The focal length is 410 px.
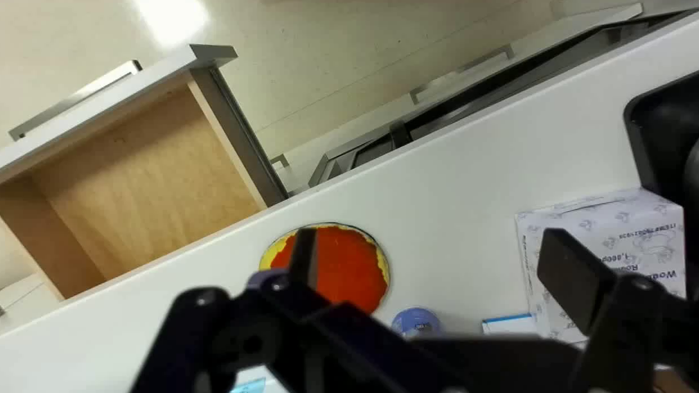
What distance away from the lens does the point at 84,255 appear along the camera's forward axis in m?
0.786

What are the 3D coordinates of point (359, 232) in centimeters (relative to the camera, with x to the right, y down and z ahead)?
(1.2, 4.6, 52.1)

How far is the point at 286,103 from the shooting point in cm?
135.3

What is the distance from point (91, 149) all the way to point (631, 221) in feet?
2.486

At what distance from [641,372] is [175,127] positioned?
26.47 inches

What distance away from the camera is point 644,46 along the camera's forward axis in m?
0.432

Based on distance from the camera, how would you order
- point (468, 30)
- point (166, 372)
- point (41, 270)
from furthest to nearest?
point (468, 30) > point (41, 270) > point (166, 372)

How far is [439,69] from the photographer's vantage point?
1.301m

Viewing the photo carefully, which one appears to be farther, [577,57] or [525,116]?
[577,57]

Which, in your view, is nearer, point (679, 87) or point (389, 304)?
point (679, 87)

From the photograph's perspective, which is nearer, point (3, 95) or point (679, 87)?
point (679, 87)

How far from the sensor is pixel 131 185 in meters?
0.687

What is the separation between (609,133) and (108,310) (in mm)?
690

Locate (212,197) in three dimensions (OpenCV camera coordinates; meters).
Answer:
(-0.227, 0.002, 0.686)

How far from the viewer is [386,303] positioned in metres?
0.560

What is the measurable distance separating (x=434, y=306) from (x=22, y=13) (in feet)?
5.214

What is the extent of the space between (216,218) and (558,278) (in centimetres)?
63.0

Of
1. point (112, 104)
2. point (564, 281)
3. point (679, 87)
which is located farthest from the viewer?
point (112, 104)

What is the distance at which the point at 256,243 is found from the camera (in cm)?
52.9

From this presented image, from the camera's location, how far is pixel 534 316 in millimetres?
530

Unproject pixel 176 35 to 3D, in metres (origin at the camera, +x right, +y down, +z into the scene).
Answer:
(-0.545, -0.510, 1.306)

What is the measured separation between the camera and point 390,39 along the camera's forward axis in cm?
127.1

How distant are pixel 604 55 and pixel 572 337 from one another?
0.324 m
